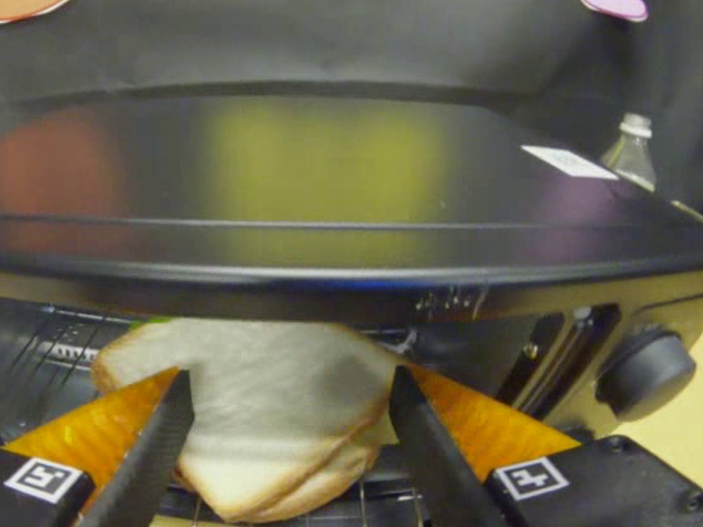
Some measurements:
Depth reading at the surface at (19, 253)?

about 6.9 centimeters

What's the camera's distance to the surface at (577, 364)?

about 10.2 centimeters

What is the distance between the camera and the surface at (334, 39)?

about 48.0 centimeters

